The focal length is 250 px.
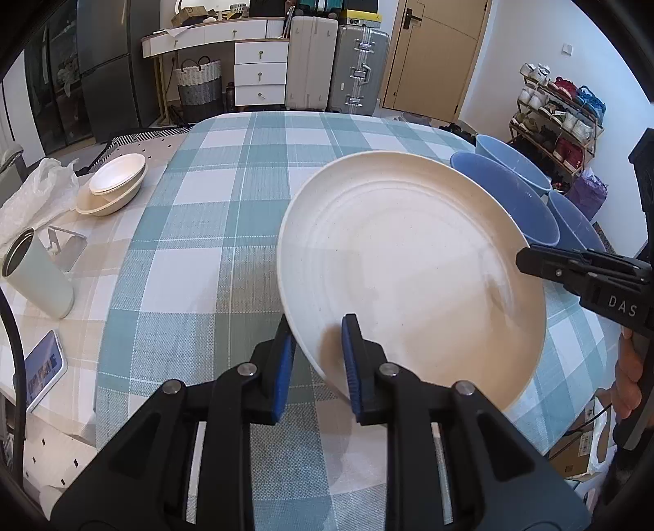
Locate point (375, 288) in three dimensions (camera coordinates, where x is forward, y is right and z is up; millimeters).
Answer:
(168, 36, -22)

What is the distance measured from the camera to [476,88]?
2.25m

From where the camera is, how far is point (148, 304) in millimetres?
237

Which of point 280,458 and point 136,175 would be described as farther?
point 136,175

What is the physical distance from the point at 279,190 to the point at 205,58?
2533mm

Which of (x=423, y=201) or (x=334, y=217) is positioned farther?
(x=423, y=201)

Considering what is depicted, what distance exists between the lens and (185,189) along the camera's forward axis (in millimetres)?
368

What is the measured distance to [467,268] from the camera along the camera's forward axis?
192mm

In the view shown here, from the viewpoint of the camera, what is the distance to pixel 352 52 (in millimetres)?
1554

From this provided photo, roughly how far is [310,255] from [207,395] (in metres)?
0.11

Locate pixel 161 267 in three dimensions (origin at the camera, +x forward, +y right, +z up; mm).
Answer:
(270, -204, -13)

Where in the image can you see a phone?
(43, 368)

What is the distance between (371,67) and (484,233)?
2218mm

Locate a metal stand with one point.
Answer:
[66, 249]

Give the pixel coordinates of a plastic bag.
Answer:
(33,196)

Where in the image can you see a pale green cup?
(37, 282)

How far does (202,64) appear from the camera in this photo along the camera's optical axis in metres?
1.54

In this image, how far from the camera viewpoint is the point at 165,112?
204.4 centimetres

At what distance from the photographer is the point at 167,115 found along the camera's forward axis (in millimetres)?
2033

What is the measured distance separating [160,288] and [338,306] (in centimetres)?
22.7

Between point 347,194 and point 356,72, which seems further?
point 356,72
